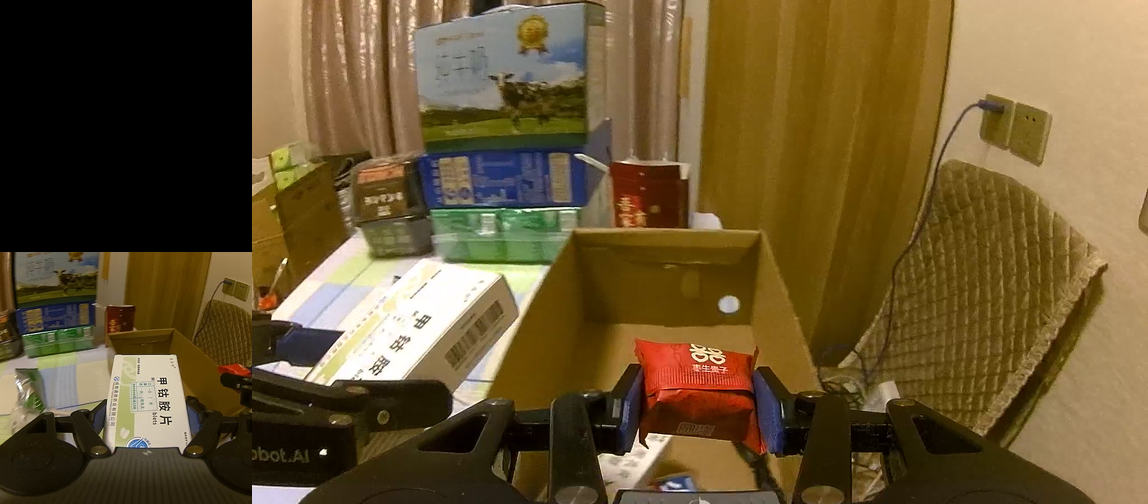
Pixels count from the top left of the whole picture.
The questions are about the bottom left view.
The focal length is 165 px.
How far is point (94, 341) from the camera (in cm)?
62.0
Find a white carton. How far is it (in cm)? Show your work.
Pixel: (148, 399)
Endpoints: (107, 402), (185, 403)
Size in the image = √((185 - 107)² + (403 - 402)²) = 78 px
Physical size ≈ 6.5 cm
Distance = focal length × physical size / size in the image = 165 × 6.5 / 78 = 13.8 cm
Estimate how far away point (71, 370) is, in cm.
46.6
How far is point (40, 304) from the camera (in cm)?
40.6
